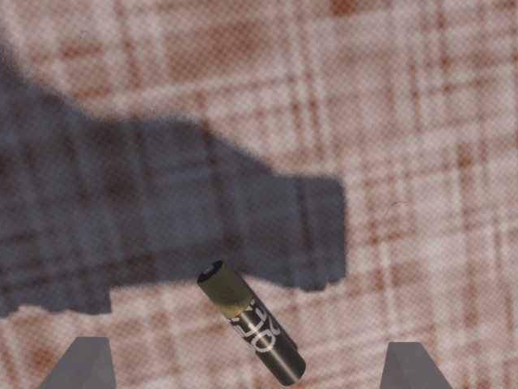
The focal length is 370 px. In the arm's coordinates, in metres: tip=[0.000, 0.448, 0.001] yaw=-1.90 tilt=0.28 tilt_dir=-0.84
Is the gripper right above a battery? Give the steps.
Battery: pixel (252, 322)
Going straight down, the gripper lands at: (238, 325)
Error right in the image ≈ 0.005 m
Error up in the image ≈ 0.002 m
Image right, in the arm's axes = (cos(yaw), sin(yaw)) = (cos(-1.90), sin(-1.90)) = (-0.323, -0.946)
Image up, in the arm's axes = (-sin(yaw), cos(yaw)) = (0.946, -0.323)
Move = error right × image right + error up × image up = 0.005 × (-0.323, -0.946) + 0.002 × (0.946, -0.323) = (0.000, -0.005) m
Target = tip + move = (0.000, 0.448) + (0.000, -0.005) = (0.000, 0.443) m
Distance to move = √(0.000² + (-0.005)²) = 0.005 m
Lined up (within 0.02 m)? 0.005 < 0.02, so yes
